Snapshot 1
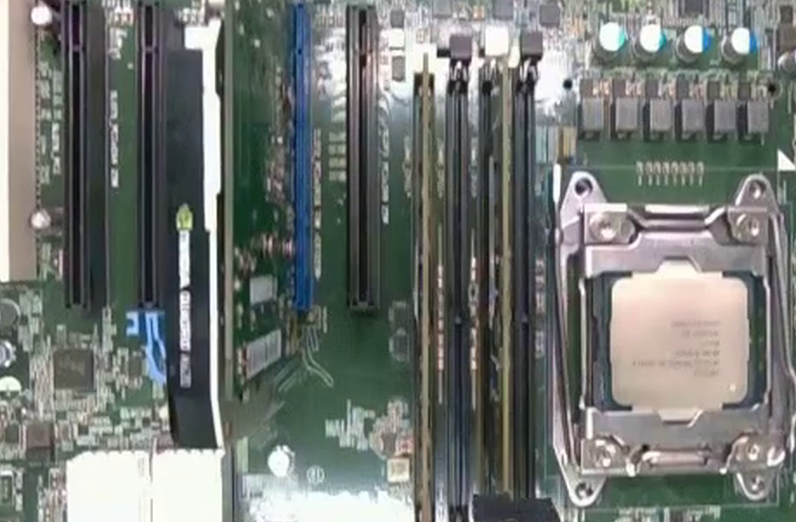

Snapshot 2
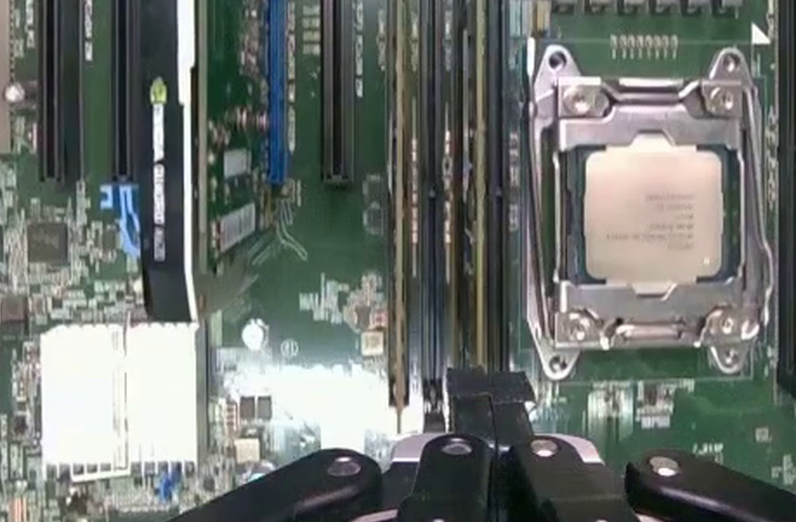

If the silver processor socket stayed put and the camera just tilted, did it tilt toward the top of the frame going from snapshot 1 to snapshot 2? no
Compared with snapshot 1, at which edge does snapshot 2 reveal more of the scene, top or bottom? bottom
